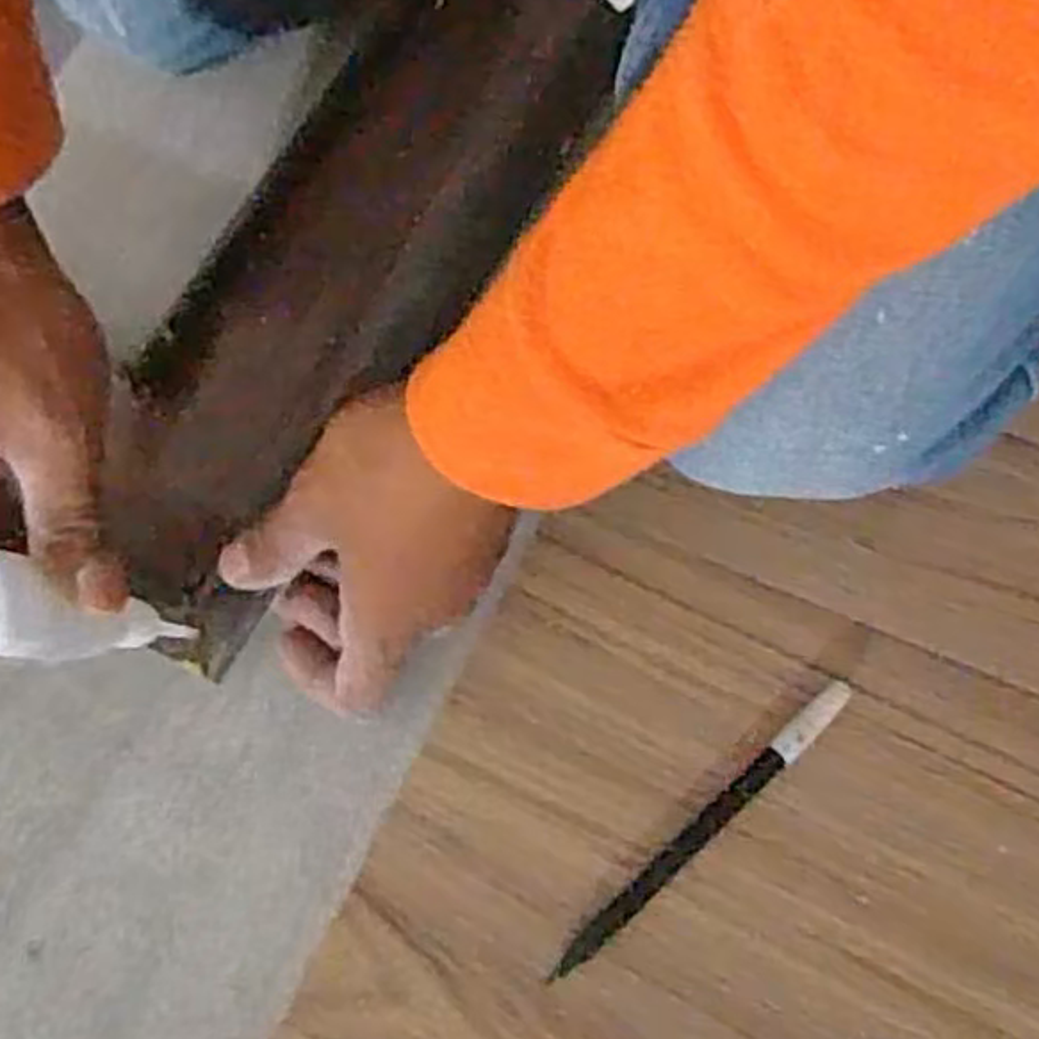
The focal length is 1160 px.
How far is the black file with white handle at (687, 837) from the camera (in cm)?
41.9
